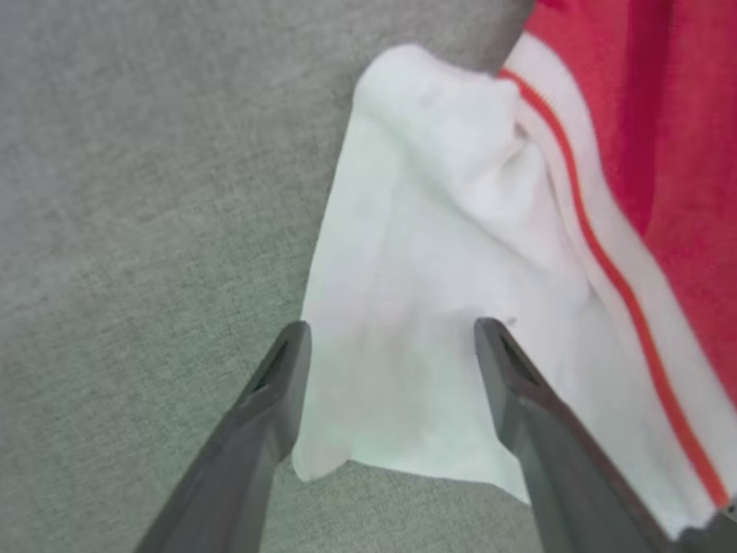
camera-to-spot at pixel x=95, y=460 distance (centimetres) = 12.6
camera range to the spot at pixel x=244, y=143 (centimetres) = 11.8
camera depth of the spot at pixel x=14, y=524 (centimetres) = 12.8
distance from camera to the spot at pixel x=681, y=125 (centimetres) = 10.8
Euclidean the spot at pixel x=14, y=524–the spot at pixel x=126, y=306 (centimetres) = 7.9
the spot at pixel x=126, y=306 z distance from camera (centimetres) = 12.0
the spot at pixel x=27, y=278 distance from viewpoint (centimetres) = 11.8
